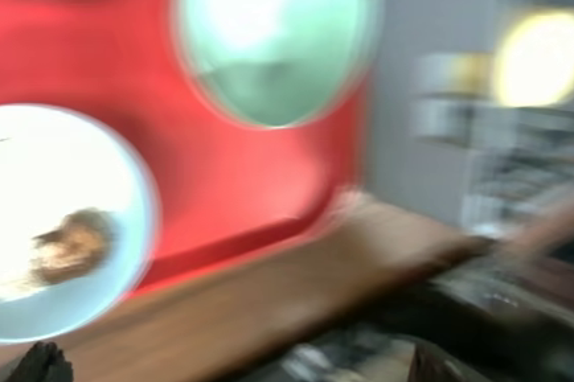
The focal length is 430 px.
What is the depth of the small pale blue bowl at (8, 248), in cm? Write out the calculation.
Physical size ≈ 12.1 cm
Edges: (8, 105), (8, 343)
Size in pixels = 343 − 105 = 238 px
Depth = focal length × physical size / size in pixels = 430 × 12.1 / 238 = 21.9 cm
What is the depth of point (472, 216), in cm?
29.9
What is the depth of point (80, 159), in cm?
23.8
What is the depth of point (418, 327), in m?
0.423
